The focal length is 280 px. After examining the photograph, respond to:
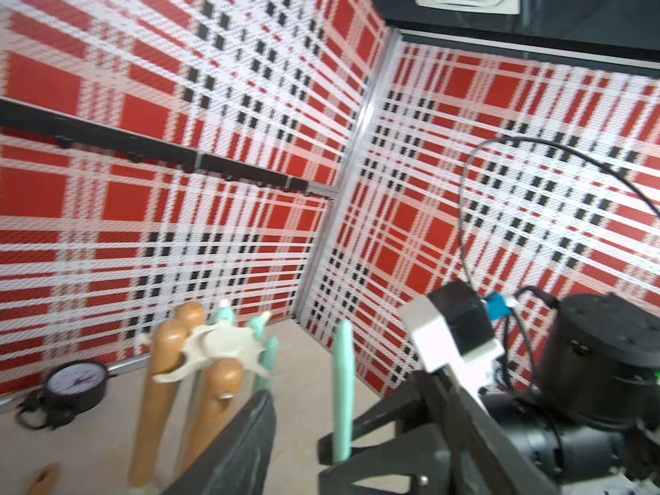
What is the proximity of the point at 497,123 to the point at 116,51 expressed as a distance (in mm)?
777

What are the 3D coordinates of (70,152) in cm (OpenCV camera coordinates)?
(-38.9, -13.6, 46.5)

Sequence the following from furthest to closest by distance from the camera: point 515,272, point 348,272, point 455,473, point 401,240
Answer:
1. point 348,272
2. point 401,240
3. point 515,272
4. point 455,473

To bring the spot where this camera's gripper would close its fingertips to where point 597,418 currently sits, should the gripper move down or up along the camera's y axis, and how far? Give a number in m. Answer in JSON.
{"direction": "down", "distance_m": 0.047}

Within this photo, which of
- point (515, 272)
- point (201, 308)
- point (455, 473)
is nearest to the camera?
point (455, 473)

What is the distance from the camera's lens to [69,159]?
470 mm

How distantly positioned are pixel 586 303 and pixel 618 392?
5.3 centimetres

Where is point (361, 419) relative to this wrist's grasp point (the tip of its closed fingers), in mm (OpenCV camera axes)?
(12, 58, 90)

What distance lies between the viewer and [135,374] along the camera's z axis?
64.3 centimetres

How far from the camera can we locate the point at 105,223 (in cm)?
54.7

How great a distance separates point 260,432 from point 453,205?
766 mm

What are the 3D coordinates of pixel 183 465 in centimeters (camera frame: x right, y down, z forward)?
(-9.4, 13.2, 19.3)

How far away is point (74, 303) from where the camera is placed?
0.579 metres

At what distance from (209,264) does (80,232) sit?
0.261 m

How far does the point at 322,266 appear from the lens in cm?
102.7

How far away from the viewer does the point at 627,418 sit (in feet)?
0.470

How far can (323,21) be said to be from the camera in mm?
656

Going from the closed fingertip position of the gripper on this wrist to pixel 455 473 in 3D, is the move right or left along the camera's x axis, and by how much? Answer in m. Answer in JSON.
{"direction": "right", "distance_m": 0.031}

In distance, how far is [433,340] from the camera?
13.9cm

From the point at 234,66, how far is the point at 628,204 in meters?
0.853

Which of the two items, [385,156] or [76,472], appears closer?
[76,472]

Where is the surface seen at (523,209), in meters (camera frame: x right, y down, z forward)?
(0.481, -0.088, 0.640)

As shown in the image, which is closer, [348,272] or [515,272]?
[515,272]

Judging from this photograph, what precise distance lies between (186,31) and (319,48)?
1.019 feet

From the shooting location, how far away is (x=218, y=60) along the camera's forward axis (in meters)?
0.539

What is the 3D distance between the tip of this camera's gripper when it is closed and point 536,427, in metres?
0.159

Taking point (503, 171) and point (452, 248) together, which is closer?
point (503, 171)
